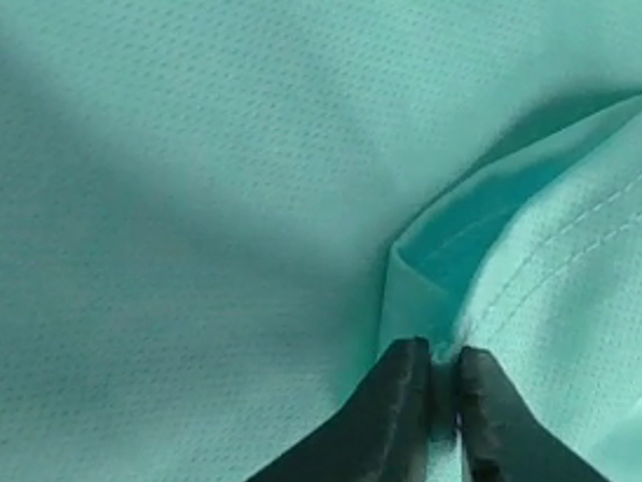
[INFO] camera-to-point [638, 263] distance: 0.179m
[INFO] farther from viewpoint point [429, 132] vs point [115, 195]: point [429, 132]
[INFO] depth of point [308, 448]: 0.100m
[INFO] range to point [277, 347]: 0.151m
